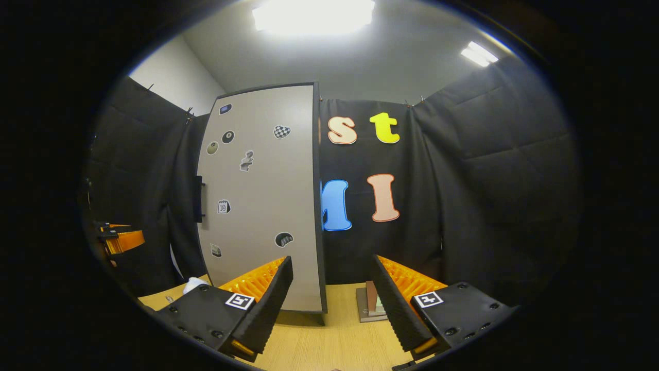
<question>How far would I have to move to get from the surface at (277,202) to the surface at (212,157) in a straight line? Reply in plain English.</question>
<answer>Close to 0.272 metres.</answer>
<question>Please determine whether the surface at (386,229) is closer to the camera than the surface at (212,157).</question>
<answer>No.</answer>
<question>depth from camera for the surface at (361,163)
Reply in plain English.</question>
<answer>It's 0.969 metres away.</answer>
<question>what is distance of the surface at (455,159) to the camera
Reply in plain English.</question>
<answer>The surface at (455,159) sits about 0.682 metres away.</answer>
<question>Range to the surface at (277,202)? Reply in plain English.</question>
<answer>0.412 metres.</answer>
